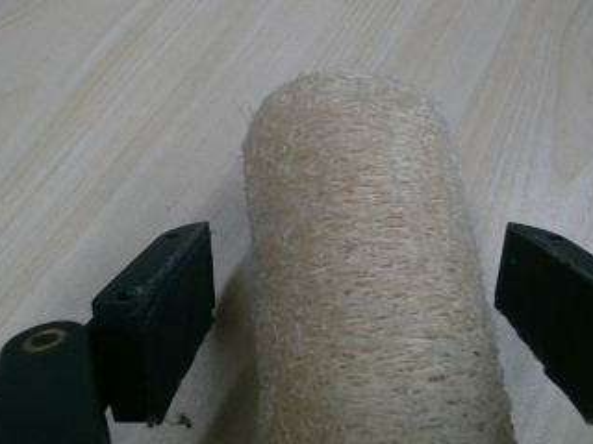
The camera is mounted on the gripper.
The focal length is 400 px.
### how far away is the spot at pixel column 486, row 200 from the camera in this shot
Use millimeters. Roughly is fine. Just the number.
121

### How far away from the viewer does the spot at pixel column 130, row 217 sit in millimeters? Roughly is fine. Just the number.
122

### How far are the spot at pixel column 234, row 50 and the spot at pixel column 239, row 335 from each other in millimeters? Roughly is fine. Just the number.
98

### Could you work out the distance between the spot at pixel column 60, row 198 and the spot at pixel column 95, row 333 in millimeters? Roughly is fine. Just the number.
75

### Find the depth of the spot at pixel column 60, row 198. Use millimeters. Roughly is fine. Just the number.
124

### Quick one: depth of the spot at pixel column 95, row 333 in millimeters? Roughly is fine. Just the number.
65

